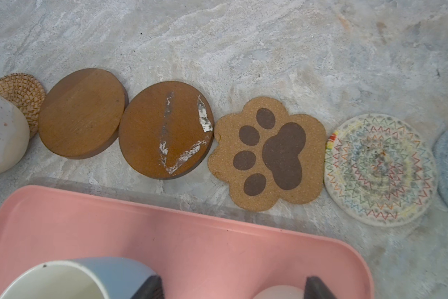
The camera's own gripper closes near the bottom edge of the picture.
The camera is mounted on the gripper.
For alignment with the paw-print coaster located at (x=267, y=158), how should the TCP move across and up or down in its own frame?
Right 3.2 cm; down 3.7 cm.
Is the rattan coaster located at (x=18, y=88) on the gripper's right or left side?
Left.
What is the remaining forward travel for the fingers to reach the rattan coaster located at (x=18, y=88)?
25.9 cm.
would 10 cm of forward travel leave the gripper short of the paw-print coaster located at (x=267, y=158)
Yep.
